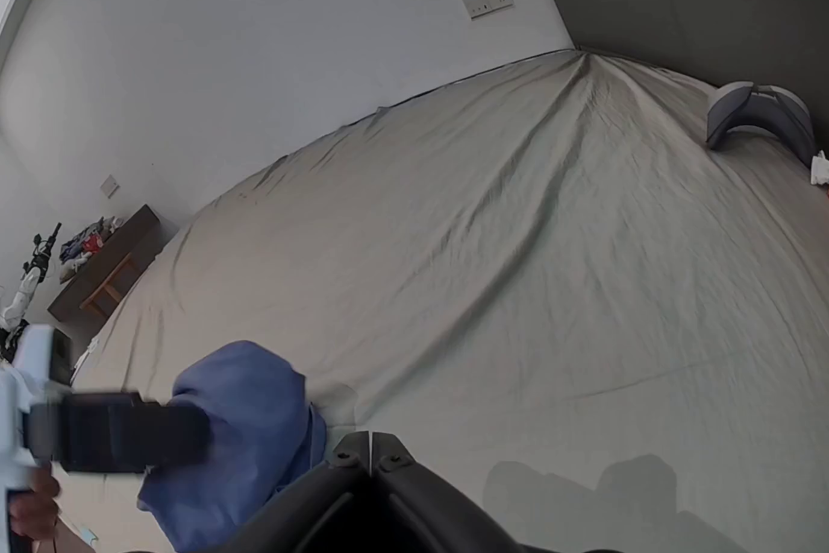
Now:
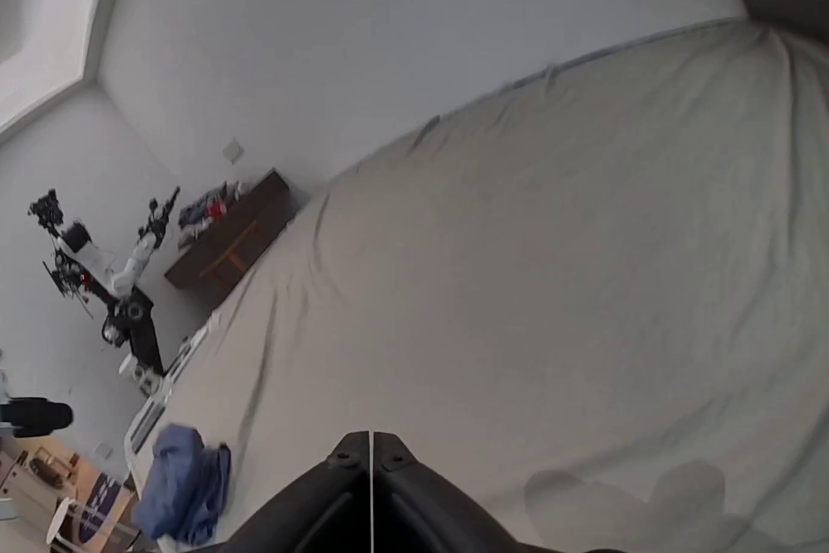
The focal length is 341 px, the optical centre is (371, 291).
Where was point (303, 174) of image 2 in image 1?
[174, 208]
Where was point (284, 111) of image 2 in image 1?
[155, 150]
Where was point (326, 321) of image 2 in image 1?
[171, 328]
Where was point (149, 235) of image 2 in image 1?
[34, 269]
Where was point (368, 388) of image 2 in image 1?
[188, 365]
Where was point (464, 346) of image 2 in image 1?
[244, 328]
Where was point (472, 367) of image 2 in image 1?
[245, 339]
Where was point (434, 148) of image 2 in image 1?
[272, 185]
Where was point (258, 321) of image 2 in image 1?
[125, 338]
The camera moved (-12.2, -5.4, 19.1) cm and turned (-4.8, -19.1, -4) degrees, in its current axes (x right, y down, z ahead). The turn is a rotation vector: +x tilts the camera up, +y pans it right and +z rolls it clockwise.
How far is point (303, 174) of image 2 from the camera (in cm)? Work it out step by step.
Match in image 1: (174, 208)
Lens distortion: too large to triangulate
Depth by eye ≈ 175.8 cm
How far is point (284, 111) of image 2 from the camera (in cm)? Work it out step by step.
Match in image 1: (155, 150)
Lens distortion: too large to triangulate
Depth by eye ≈ 149.4 cm
